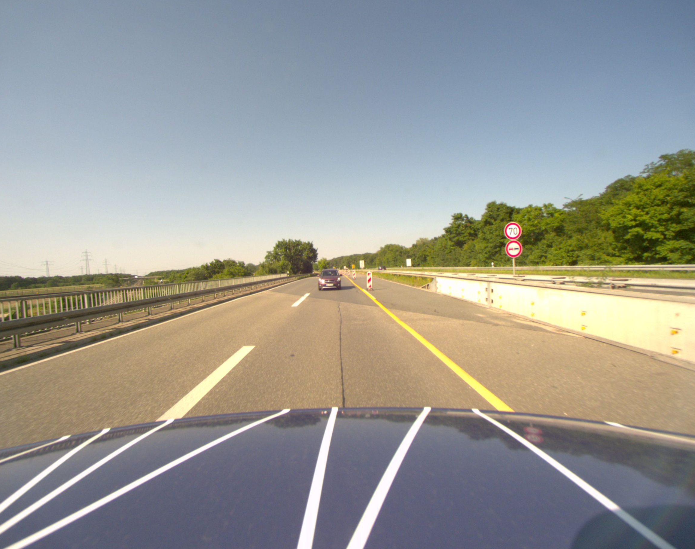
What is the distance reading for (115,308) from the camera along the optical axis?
24.6 ft

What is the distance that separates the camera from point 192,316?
33.1 feet

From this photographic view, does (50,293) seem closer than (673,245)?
No

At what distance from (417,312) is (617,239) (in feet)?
84.2

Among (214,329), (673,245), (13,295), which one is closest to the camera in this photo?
(214,329)

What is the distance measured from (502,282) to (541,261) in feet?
84.5

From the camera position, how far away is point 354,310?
10.1 meters

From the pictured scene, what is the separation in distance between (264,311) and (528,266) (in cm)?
2782

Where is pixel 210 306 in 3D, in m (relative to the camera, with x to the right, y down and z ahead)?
(-6.38, 1.48, 12.39)

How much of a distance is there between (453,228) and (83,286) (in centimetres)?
8521

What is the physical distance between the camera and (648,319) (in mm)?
4351

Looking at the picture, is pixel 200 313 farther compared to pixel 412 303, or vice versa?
pixel 412 303

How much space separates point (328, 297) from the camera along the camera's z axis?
1588cm

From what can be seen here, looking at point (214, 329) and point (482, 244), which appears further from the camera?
point (482, 244)

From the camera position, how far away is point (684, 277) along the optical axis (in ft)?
53.1

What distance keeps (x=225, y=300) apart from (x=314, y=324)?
8602mm

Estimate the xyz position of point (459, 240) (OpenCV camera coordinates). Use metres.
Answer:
(21.89, -6.66, 55.03)

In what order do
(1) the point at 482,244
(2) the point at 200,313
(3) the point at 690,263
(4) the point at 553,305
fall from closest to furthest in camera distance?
1. (4) the point at 553,305
2. (2) the point at 200,313
3. (3) the point at 690,263
4. (1) the point at 482,244

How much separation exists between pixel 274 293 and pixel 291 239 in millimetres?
46048

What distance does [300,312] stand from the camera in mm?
10447

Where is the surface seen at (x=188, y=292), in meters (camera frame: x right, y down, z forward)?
(-8.19, 0.94, 13.68)

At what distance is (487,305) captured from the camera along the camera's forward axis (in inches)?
374

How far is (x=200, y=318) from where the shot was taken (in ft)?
31.4
